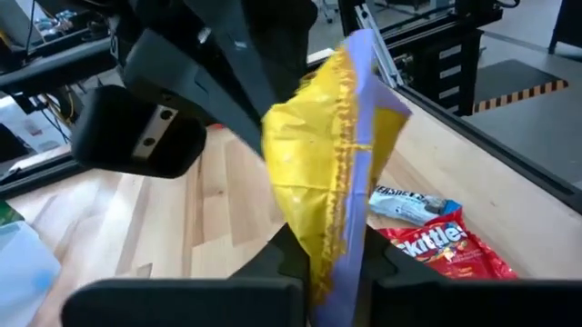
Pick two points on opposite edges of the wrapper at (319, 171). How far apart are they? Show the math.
Physical span: about 3.1 cm
Edge pixels: (264, 156), (373, 186)
Span in pixels = sqrt((373 - 264)^2 + (186 - 156)^2) = 113 px
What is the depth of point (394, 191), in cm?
27.1
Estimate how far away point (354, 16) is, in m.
0.488
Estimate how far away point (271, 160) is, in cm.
8.1
